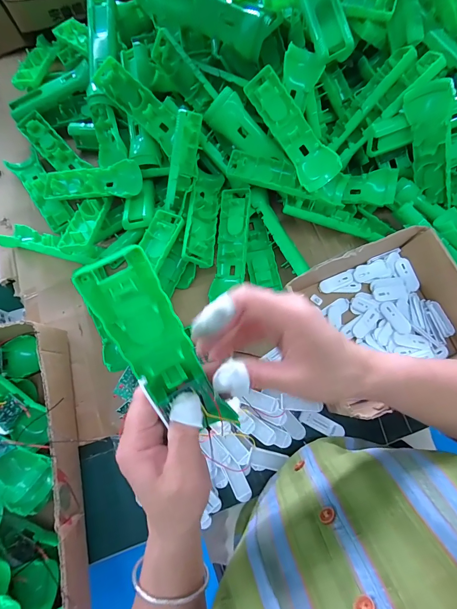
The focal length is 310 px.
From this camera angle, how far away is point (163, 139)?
412 millimetres

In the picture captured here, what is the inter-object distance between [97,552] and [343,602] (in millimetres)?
317

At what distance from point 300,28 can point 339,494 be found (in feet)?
1.78

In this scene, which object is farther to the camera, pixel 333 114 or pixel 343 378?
pixel 333 114

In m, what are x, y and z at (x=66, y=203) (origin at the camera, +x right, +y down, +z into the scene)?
(-0.257, -0.160, 0.487)

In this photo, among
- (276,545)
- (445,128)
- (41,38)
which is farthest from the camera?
(41,38)

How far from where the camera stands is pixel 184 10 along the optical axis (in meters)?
0.40

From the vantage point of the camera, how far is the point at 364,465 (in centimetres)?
25.4

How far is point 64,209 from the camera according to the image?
48.6 centimetres

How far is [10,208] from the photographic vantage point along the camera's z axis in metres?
0.51

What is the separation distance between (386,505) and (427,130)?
1.344ft

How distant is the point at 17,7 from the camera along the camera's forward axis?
1.796 ft

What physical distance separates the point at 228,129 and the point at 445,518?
449 millimetres

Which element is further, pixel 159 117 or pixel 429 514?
pixel 159 117

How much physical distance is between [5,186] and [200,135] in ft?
1.19

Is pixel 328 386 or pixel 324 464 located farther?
pixel 324 464

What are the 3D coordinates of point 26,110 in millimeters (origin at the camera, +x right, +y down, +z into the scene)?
(-332, -319, 503)

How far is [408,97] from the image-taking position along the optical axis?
362 mm

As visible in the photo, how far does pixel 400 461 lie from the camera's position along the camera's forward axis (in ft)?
0.79

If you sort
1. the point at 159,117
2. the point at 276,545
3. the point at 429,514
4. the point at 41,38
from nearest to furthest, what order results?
the point at 429,514 → the point at 276,545 → the point at 159,117 → the point at 41,38

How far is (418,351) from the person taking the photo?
0.40 m

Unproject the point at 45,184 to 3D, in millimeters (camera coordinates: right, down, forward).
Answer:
(-287, -187, 480)

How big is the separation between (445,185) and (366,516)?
40.7 centimetres
